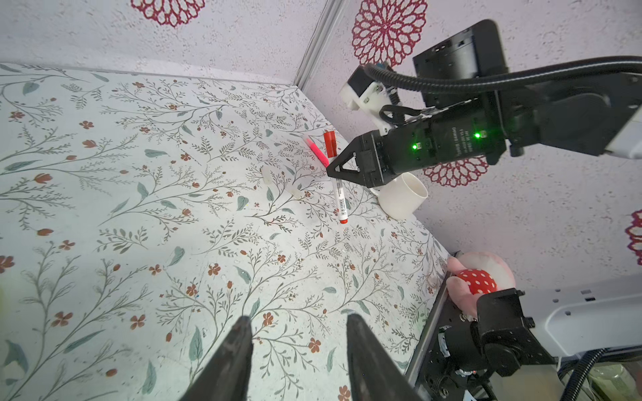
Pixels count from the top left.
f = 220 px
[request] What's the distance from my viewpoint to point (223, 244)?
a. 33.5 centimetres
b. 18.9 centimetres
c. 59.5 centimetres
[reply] a
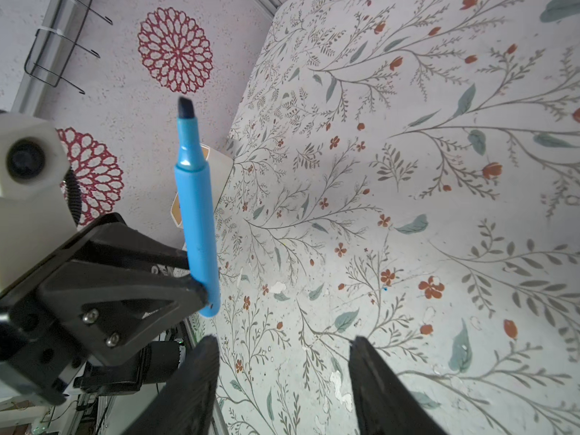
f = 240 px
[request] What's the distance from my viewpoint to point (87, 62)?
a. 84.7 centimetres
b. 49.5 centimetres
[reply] b
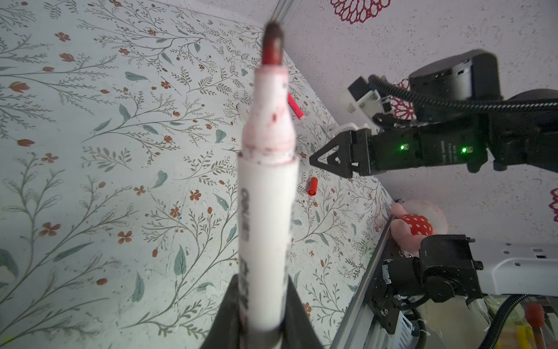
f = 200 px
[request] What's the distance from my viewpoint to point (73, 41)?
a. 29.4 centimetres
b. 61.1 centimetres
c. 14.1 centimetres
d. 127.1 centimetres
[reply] a
